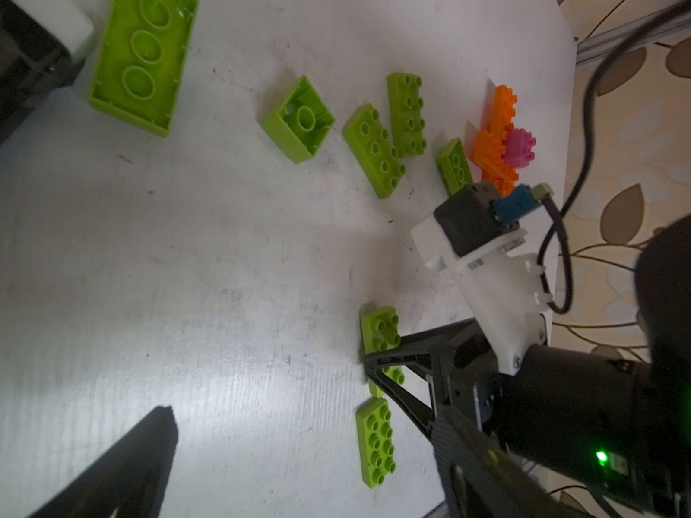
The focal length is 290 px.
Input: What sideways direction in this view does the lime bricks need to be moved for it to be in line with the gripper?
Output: Right.
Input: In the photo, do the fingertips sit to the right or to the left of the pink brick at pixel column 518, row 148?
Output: Left.
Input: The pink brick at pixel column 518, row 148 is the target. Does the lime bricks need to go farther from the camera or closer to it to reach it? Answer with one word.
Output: Farther.
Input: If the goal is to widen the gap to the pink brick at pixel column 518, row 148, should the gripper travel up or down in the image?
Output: Down.
